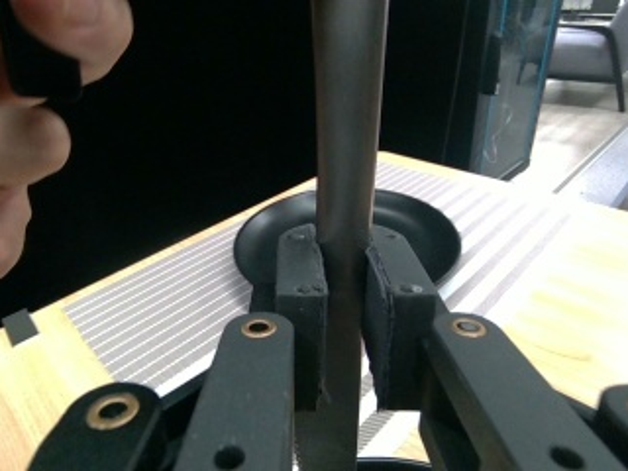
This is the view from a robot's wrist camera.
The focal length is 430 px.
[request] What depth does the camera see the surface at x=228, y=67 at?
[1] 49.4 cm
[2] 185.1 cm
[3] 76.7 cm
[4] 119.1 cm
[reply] [4] 119.1 cm
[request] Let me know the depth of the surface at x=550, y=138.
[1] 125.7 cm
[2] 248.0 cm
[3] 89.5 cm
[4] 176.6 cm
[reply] [2] 248.0 cm
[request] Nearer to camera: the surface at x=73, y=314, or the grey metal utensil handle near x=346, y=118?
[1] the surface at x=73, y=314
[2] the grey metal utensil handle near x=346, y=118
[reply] [2] the grey metal utensil handle near x=346, y=118
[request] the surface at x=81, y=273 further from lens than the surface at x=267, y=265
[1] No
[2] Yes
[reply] [2] Yes
